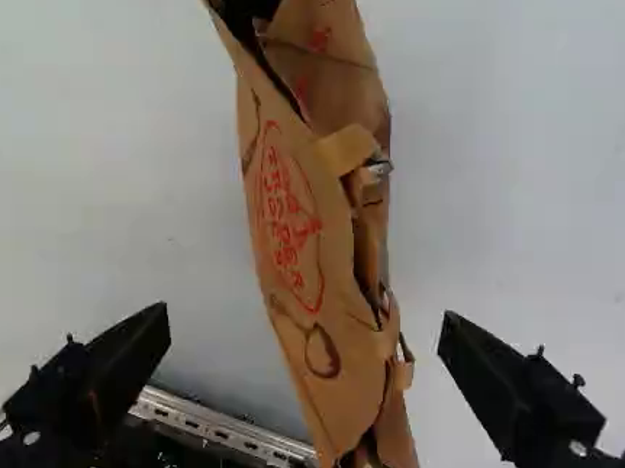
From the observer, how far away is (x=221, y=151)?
0.500 m

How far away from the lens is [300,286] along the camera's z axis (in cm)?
33.1

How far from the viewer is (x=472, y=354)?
14.9 cm

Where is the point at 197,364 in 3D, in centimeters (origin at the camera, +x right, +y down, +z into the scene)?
(-20.2, 23.0, 59.3)

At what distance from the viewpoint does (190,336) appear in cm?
57.8

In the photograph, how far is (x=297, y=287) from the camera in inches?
13.43

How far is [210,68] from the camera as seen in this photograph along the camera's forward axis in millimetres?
473

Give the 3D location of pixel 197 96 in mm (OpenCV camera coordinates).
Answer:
(-161, -191, 482)

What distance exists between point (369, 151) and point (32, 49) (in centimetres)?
55.0

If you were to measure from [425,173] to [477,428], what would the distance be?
47.3 centimetres

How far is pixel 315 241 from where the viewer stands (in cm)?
25.3

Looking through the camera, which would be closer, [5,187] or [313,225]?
[313,225]

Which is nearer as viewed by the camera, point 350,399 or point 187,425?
point 350,399

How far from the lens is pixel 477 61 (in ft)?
1.541

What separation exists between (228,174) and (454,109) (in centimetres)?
33.1

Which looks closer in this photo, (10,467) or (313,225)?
(10,467)

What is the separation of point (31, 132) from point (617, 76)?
2.696 ft
